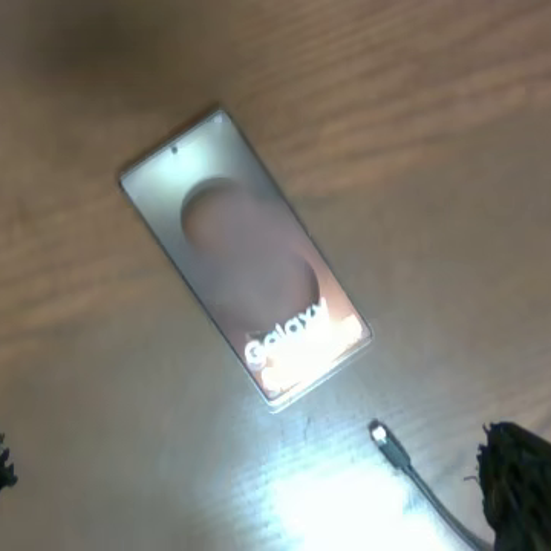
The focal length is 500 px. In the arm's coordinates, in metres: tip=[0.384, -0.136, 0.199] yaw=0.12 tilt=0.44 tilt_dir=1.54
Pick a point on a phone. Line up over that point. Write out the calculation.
Phone: at (202, 190)
Spot straight below the gripper: (208, 326)
Gap right in the picture ≈ -0.004 m
Gap up in the picture ≈ 0.081 m
Picture right, in the arm's axes = (cos(yaw), sin(yaw)) = (cos(0.12), sin(0.12)) = (0.993, 0.120)
Picture up, in the arm's axes = (-sin(yaw), cos(yaw)) = (-0.120, 0.993)
Move = gap right × picture right + gap up × picture up = -0.004 × (0.993, 0.120) + 0.081 × (-0.120, 0.993) = (-0.014, 0.080) m
New position = tip + move = (0.384, -0.136) + (-0.014, 0.080) = (0.370, -0.056) m
Length of the move = √((-0.014)² + 0.080²) = 0.081 m
Lined up before the move (within 0.02 m)? 0.081 ≥ 0.02, so no
